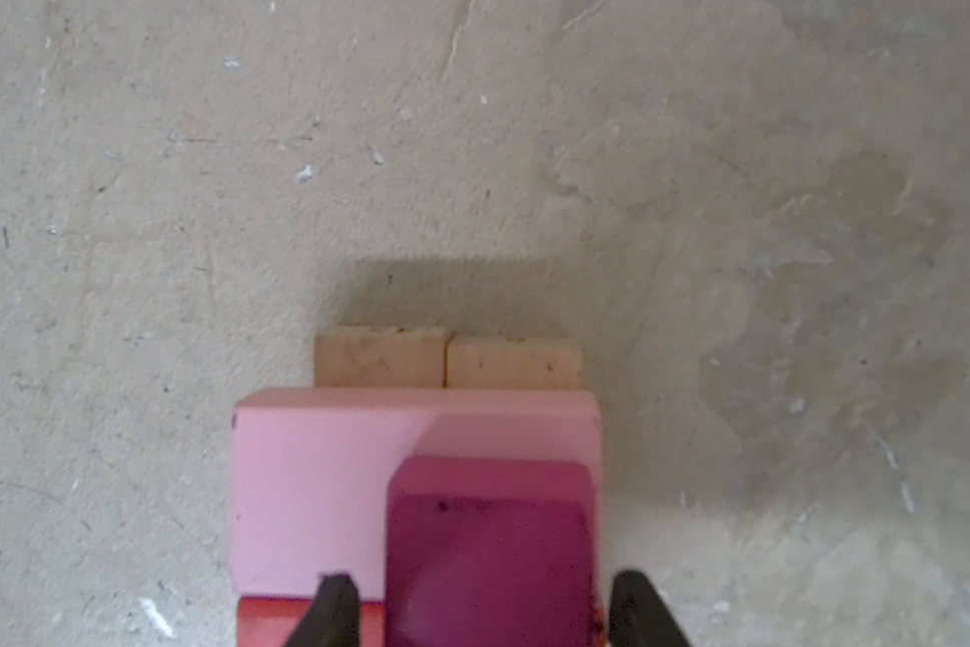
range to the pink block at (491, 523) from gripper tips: 1.4 cm
